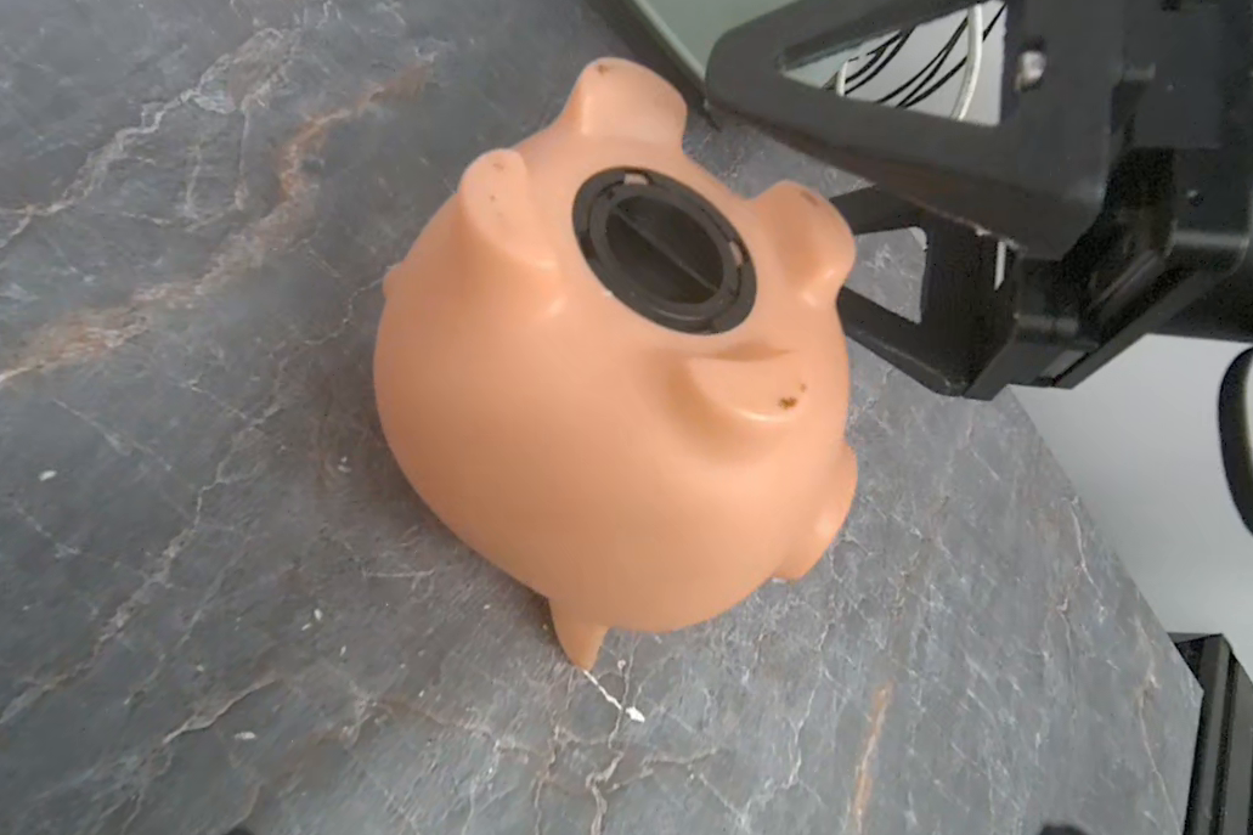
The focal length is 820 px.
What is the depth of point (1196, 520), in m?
0.494
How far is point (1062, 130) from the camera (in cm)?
14.5
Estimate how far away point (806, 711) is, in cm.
27.6
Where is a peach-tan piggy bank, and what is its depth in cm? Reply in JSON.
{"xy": [609, 329], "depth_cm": 15.6}
